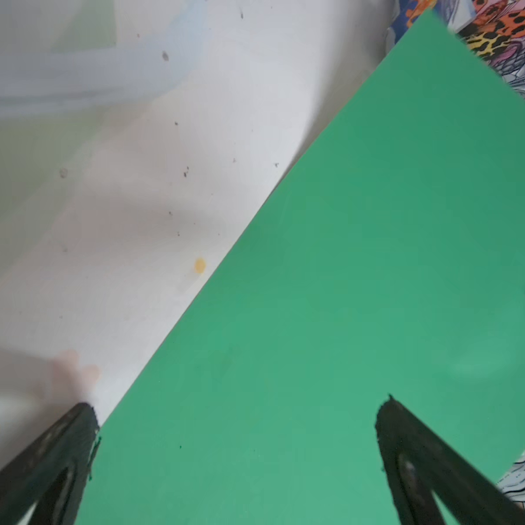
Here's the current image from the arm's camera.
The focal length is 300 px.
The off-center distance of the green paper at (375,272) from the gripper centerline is 7.3 centimeters to the right.
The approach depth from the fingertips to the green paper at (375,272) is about 7.7 centimeters.
